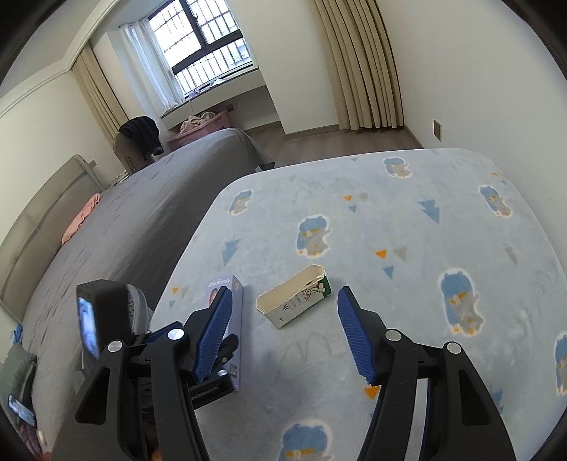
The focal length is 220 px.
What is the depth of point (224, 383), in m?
0.14
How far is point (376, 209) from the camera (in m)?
0.33
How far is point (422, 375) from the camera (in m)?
0.06
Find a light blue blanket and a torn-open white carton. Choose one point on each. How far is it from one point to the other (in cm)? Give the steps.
Light blue blanket: pixel (434, 240), depth ≈ 25.1 cm
Torn-open white carton: pixel (308, 287), depth ≈ 23.4 cm
Gap across the image ≈ 18.9 cm
Depth gap = 25.1 − 23.4 = 1.7 cm
Total distance = √(gap across the image² + depth gap²) = √(18.9² + 1.7²) = 19.0 cm
